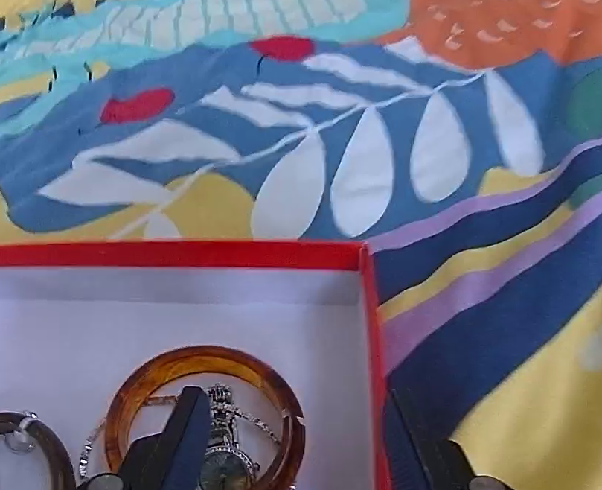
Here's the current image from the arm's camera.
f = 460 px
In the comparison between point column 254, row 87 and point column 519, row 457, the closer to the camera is point column 519, row 457.
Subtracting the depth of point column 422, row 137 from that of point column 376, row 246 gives -5.7 centimeters.
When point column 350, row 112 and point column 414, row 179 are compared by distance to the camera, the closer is point column 414, row 179.
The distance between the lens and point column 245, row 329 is 19.7 centimeters.
